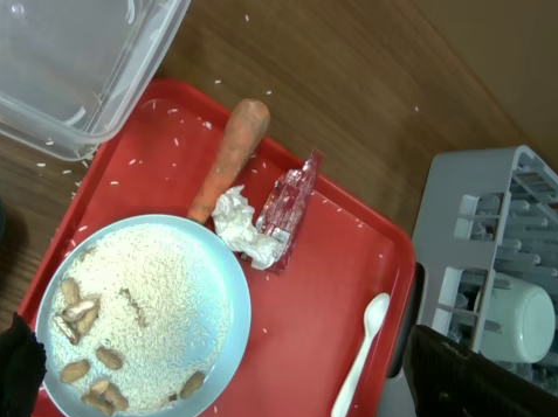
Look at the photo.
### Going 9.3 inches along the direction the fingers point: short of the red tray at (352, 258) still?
yes

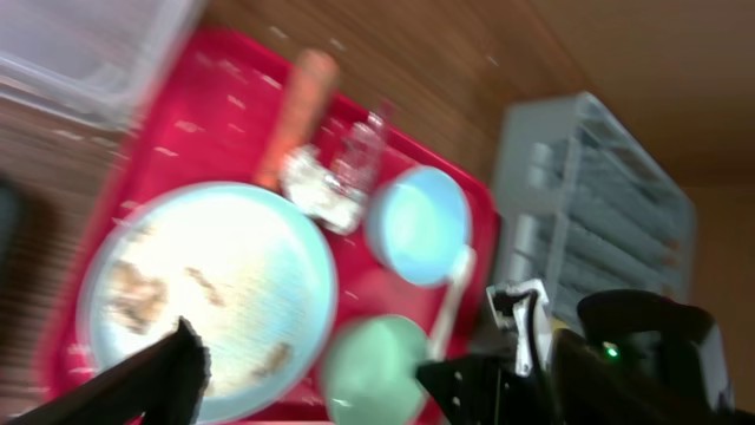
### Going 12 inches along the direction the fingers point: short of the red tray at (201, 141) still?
no

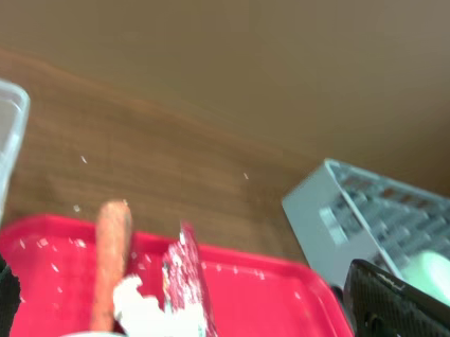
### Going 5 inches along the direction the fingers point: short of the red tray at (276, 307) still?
yes

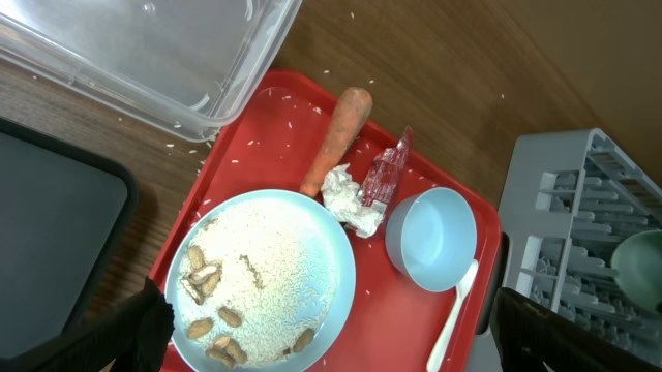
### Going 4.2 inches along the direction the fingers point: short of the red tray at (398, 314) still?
yes

